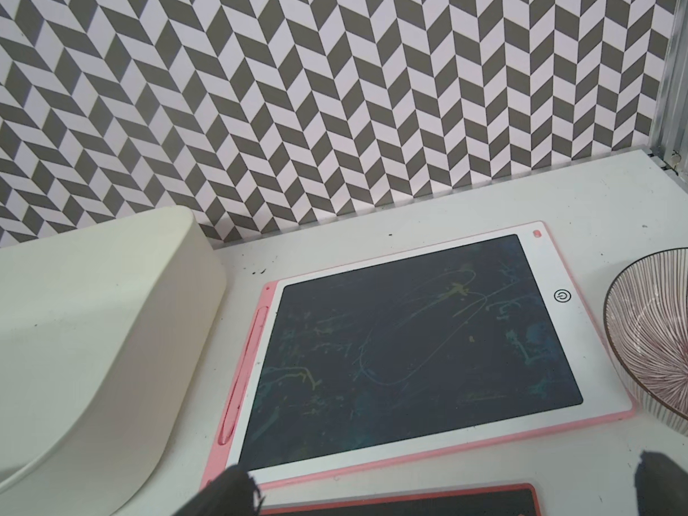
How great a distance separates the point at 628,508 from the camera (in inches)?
6.81

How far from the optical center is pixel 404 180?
1.491 ft

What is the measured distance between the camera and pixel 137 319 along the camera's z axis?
0.282 m

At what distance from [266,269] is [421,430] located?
0.794ft

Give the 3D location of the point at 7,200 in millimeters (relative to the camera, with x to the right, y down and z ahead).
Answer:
(-370, -60, 504)

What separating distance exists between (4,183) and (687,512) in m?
0.619

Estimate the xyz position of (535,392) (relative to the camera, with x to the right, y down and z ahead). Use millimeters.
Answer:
(128, 84, 233)

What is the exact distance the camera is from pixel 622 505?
0.575 feet

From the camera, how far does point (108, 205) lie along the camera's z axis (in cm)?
50.1

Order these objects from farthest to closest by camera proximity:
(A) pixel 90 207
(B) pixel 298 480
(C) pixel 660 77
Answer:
(A) pixel 90 207 → (C) pixel 660 77 → (B) pixel 298 480

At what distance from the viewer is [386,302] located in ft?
1.094

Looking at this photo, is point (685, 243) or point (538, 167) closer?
point (685, 243)

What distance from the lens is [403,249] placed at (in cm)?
37.8

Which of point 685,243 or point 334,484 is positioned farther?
point 685,243

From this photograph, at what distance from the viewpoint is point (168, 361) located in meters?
0.306

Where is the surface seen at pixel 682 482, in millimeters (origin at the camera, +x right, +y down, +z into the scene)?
(63, 39, 60)

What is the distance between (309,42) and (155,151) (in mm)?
206

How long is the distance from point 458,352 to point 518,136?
0.887 ft

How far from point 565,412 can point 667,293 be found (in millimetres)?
97

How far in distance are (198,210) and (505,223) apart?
1.187 ft

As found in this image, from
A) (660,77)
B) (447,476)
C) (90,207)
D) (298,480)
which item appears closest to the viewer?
(447,476)

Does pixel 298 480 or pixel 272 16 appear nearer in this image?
pixel 298 480

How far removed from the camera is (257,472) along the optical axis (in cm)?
26.2
